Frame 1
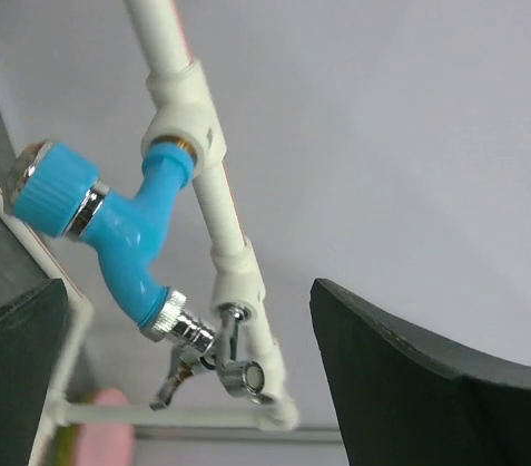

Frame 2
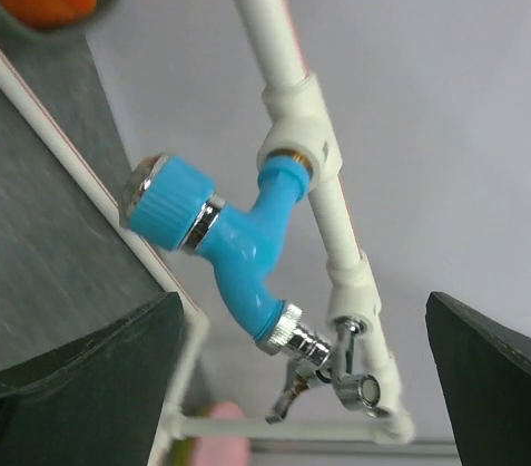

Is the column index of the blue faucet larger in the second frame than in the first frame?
yes

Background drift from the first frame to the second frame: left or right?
right

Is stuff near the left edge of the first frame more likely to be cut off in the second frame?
no

